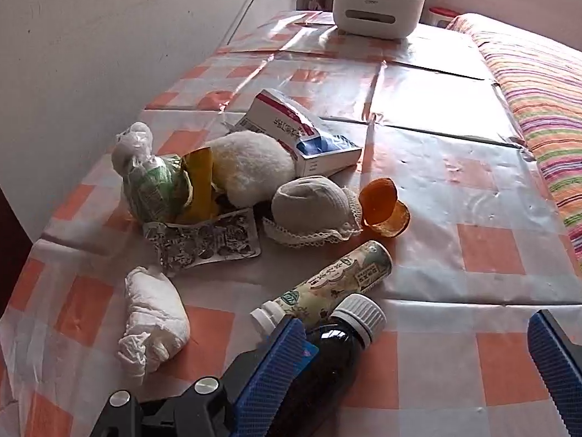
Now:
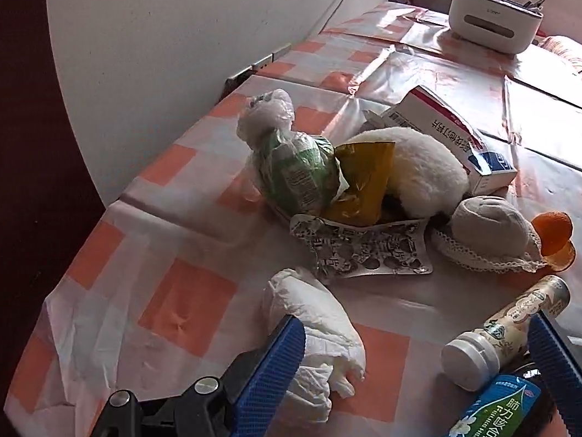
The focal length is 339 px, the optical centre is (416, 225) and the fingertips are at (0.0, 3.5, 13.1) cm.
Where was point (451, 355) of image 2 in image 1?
[254, 323]
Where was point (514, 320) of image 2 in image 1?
[311, 286]
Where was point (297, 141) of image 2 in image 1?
[146, 163]
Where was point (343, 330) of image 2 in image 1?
[164, 307]
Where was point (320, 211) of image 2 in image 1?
[169, 217]
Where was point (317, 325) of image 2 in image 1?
[145, 304]
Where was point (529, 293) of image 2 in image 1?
[339, 260]
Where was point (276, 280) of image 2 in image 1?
[129, 277]
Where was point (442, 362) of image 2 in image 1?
[258, 332]
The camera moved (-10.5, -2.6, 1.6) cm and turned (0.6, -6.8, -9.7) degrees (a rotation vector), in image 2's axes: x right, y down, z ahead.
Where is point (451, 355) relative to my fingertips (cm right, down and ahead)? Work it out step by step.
In image 1: (254, 323)
Lens distortion: too large to triangulate
Depth ≈ 17.6 cm
Right of the camera ≈ 1.9 cm
Down from the camera ≈ 7.1 cm
Offset = (right, down, depth) - fingertips = (1.9, 7.1, 17.6) - (0.0, 3.5, 13.1) = (1.9, 3.6, 4.5) cm
Is that point where the fingertips would close? no
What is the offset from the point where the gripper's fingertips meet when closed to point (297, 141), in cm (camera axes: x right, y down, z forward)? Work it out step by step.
In image 1: (146, 163)
Lens distortion: too large to triangulate
Depth ≈ 22.3 cm
Right of the camera ≈ -8.4 cm
Down from the camera ≈ -6.0 cm
Offset = (right, down, depth) - fingertips = (-8.4, -6.0, 22.3) - (0.0, 3.5, 13.1) = (-8.4, -9.5, 9.2) cm
Is that point where the fingertips would close? no
